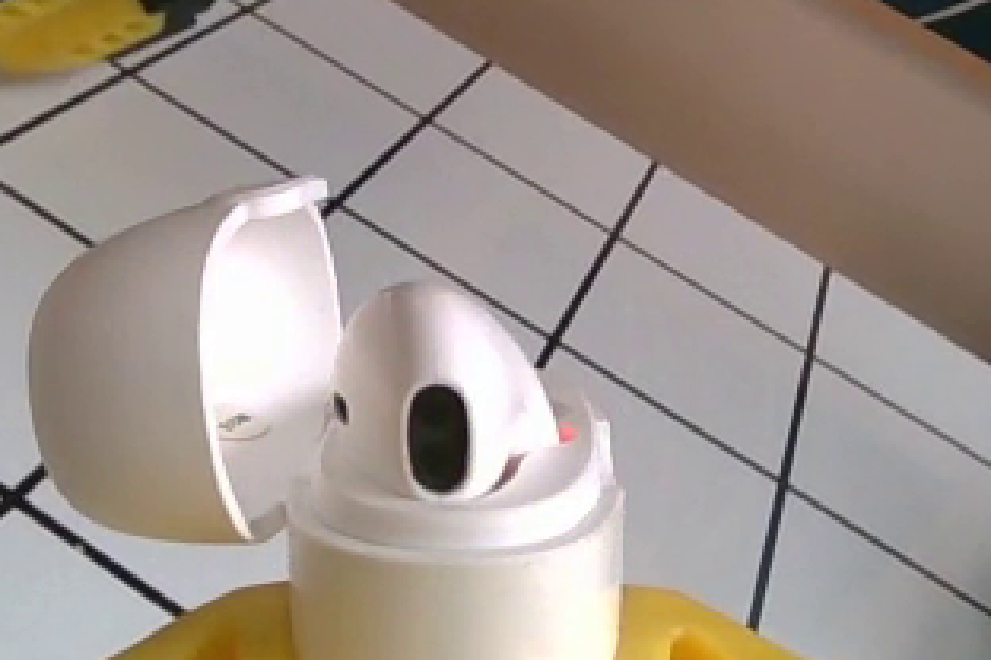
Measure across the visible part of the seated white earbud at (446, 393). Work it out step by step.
Actual span ~ 1.4 cm
Endpoints: (336, 380), (550, 406)
Apparent span = sqrt((550 - 336)**2 + (406 - 380)**2) = 216 px
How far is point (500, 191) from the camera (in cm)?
55.4
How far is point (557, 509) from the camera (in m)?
0.072
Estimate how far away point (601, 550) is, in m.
0.074
